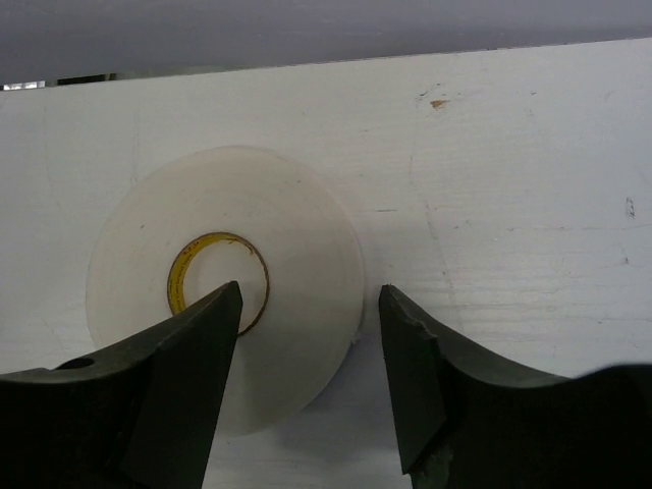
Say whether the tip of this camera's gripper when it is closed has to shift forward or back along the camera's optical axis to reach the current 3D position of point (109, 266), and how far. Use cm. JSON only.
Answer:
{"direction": "forward", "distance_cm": 2.1}

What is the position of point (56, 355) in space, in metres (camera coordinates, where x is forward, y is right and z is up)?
(0.169, -0.115, -0.045)

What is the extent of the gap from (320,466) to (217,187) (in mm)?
117

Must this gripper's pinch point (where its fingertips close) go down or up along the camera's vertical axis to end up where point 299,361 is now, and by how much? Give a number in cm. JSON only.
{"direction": "down", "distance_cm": 2.6}

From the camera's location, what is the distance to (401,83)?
0.165 metres

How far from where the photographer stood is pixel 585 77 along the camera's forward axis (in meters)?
0.155

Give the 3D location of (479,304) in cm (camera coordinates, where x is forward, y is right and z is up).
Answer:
(14.8, 5.7, -2.0)

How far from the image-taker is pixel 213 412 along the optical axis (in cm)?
11.5

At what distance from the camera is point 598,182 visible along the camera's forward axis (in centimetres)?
14.9

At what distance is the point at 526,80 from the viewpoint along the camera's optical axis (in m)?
0.158

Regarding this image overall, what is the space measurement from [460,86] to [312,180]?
0.235 ft

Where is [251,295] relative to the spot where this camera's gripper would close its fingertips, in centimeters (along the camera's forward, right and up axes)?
(1.1, -2.4, -0.2)

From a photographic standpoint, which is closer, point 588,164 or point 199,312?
point 199,312

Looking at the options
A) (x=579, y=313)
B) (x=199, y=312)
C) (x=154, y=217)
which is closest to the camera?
(x=199, y=312)

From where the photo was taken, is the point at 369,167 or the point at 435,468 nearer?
the point at 435,468

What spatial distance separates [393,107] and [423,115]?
0.013 m

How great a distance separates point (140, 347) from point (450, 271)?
0.362ft

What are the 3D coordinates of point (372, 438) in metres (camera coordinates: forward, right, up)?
(0.147, 0.017, -0.069)

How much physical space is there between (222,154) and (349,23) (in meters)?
0.074

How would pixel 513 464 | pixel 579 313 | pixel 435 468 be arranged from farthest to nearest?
pixel 579 313
pixel 435 468
pixel 513 464

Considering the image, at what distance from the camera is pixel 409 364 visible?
0.326 feet

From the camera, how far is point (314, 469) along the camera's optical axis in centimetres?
14.8

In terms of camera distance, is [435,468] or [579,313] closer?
[435,468]

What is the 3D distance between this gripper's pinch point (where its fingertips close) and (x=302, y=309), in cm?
0.9

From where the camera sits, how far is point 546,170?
15.2cm

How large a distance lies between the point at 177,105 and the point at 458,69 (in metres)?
0.122

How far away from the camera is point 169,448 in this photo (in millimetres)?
83
